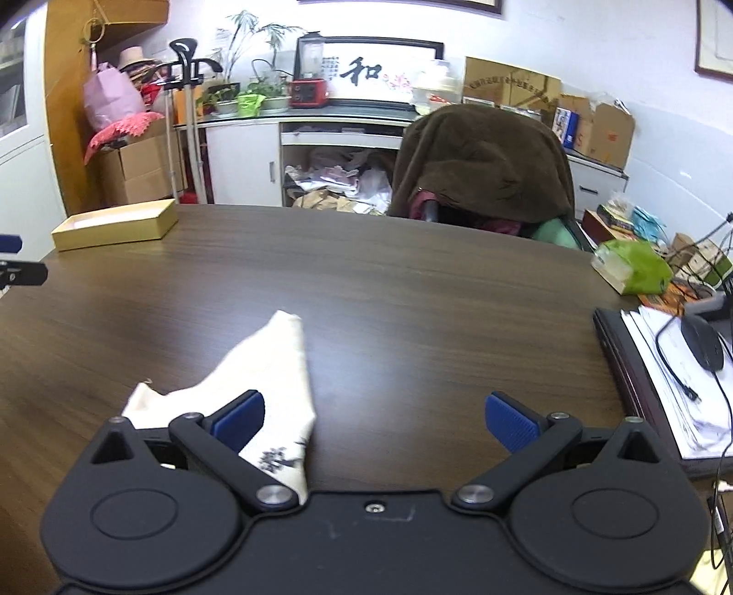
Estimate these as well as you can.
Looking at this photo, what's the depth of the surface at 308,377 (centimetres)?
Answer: roughly 29.3 centimetres
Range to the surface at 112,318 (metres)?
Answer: roughly 0.333 metres
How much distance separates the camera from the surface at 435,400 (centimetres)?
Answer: roughly 29.7 centimetres
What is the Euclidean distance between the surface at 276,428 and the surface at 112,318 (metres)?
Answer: roughly 0.273 metres
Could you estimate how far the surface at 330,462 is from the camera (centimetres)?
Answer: roughly 23.8 centimetres
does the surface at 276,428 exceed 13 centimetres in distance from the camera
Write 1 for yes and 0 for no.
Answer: 1
